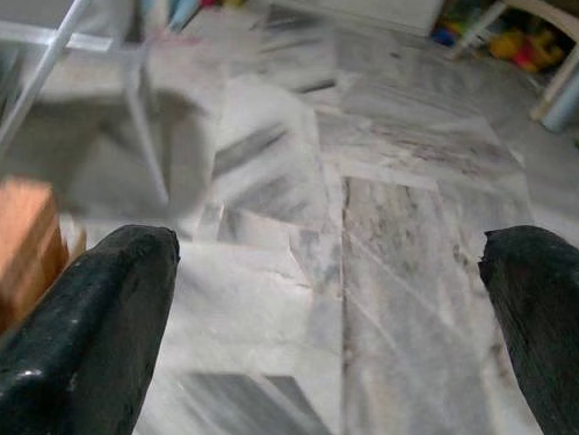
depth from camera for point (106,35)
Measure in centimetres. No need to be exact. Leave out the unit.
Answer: 83
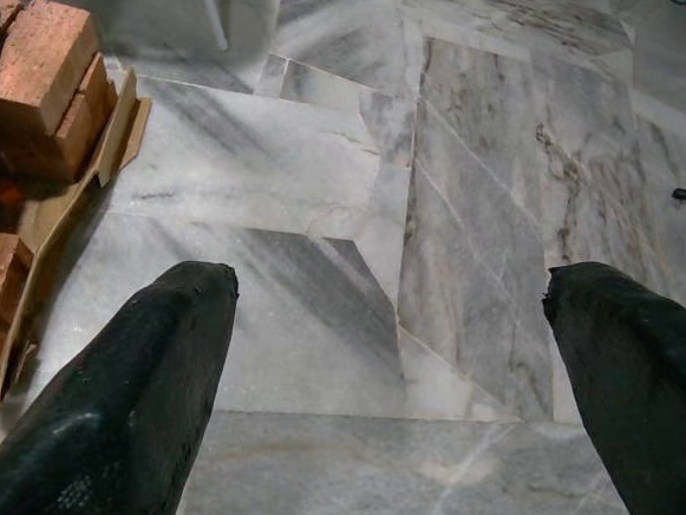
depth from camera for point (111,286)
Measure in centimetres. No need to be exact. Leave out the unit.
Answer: 74
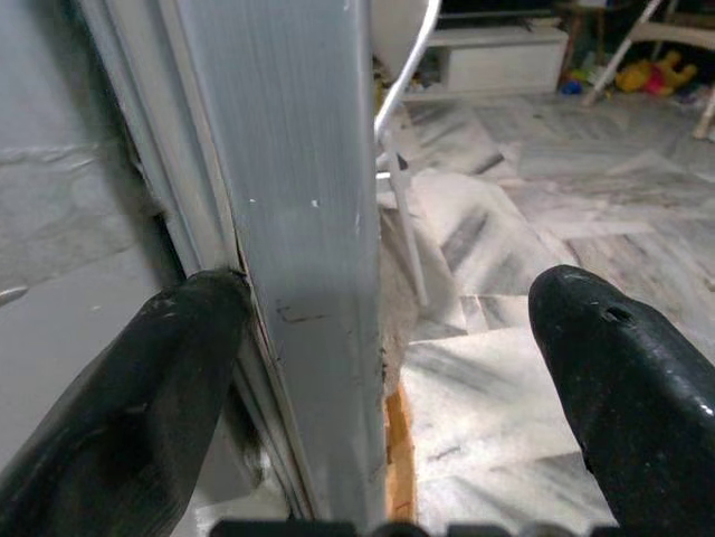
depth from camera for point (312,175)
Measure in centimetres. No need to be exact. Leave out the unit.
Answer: 9
